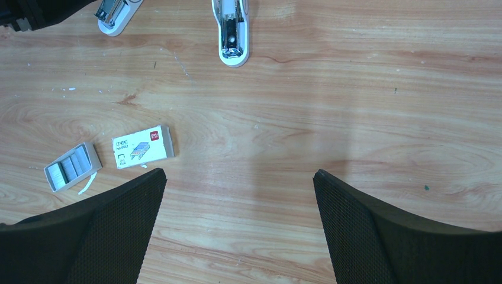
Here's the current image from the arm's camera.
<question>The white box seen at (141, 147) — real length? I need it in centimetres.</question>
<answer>5.8 cm</answer>
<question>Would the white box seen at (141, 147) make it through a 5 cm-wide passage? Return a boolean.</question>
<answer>true</answer>
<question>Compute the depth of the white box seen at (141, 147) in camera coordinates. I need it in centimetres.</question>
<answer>24.0 cm</answer>
